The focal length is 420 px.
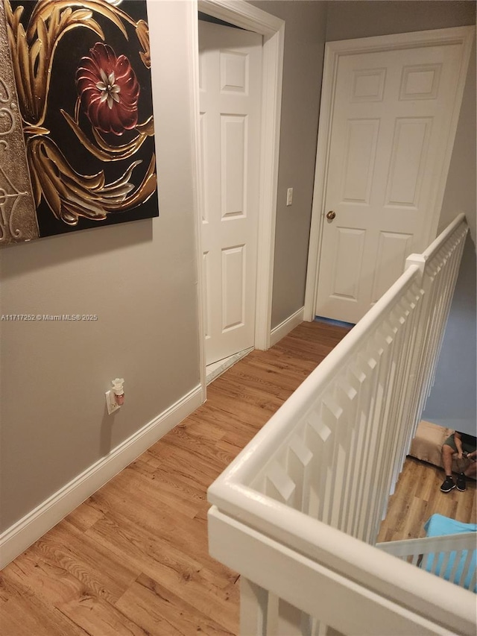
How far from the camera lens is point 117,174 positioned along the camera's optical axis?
156cm

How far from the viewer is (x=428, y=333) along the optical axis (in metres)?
2.12

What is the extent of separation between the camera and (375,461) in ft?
4.69

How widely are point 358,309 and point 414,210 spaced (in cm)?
91

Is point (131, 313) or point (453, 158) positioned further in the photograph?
point (453, 158)

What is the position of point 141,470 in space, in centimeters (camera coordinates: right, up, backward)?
(-47, -73, -199)

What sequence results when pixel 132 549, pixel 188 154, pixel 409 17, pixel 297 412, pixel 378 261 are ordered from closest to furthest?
pixel 297 412 → pixel 132 549 → pixel 188 154 → pixel 409 17 → pixel 378 261

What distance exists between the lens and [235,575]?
1.53 m

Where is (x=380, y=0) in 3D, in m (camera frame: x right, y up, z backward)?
(0.93, 2.07, -2.71)

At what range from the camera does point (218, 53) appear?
226 centimetres

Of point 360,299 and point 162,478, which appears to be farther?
point 360,299

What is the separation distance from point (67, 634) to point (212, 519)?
45.2 inches

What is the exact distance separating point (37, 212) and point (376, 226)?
2.62m

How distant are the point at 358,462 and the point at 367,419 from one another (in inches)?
4.9

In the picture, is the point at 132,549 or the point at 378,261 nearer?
the point at 132,549

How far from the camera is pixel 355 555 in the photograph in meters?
0.50

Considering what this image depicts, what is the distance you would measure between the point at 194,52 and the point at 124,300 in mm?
1118

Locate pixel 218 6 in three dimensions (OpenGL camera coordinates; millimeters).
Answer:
(-93, 1466, -1953)

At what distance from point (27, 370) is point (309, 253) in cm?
258

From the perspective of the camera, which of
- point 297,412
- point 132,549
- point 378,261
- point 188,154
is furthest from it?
point 378,261

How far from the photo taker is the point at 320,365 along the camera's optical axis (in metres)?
0.91

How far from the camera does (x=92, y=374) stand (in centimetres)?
172

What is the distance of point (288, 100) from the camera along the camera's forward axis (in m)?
2.69
